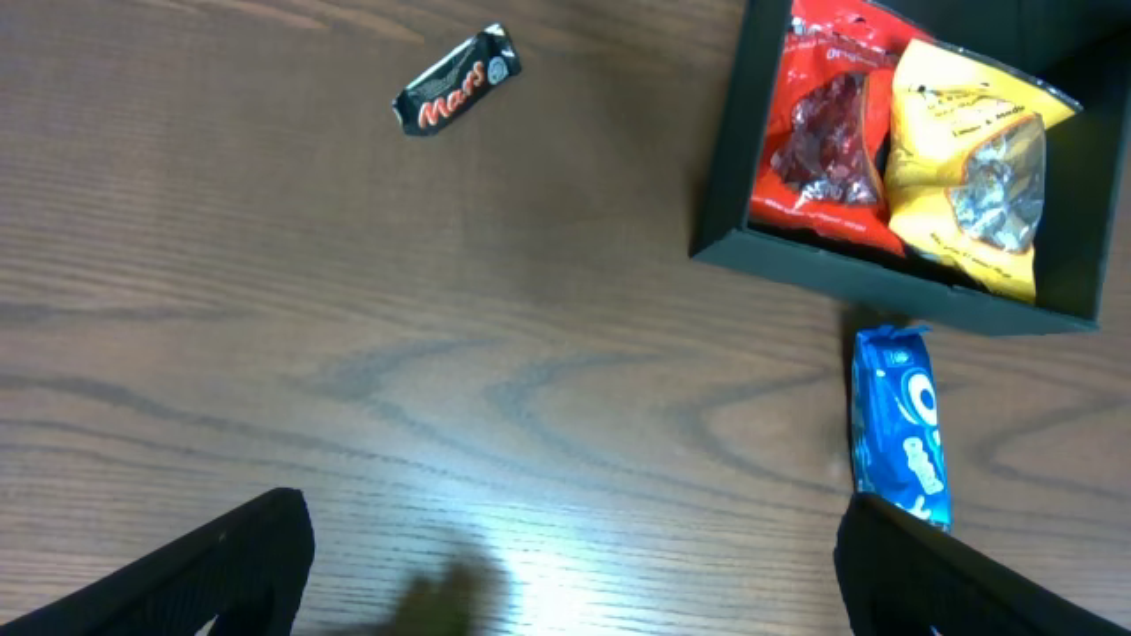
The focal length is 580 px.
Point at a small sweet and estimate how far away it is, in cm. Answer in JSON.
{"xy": [478, 68], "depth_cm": 33.5}
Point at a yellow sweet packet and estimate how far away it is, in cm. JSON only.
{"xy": [976, 112], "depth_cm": 32.7}
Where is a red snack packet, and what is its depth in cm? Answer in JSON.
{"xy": [819, 184], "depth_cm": 32.5}
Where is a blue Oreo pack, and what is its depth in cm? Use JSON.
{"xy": [896, 442], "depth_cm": 32.3}
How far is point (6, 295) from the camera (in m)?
0.33
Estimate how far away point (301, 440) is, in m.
0.34
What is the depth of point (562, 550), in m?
0.34
